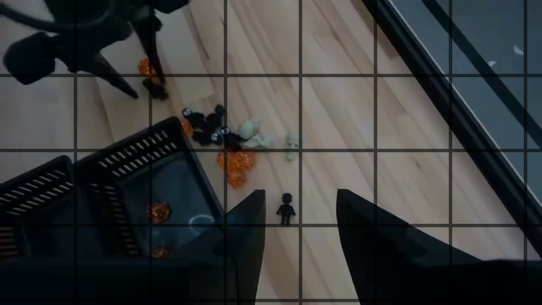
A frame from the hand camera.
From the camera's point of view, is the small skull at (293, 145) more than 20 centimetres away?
Yes.
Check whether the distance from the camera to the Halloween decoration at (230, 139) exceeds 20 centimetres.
Yes.
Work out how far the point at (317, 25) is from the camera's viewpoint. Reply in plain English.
The z-distance from the camera to the point at (317, 25) is 39.6 centimetres.
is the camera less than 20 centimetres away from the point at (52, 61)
No.
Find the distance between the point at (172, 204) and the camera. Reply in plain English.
Measured from the camera, the point at (172, 204) is 30.7 centimetres away.
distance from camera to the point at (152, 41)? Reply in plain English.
The point at (152, 41) appears at a camera distance of 31.0 centimetres.
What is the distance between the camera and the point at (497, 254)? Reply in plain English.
From where the picture was taken, the point at (497, 254) is about 29.9 centimetres away.
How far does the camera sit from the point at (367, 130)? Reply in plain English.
In this image, the depth of the point at (367, 130) is roughly 34.3 centimetres.
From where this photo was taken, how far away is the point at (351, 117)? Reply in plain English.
The camera depth at the point at (351, 117) is 34.9 centimetres.
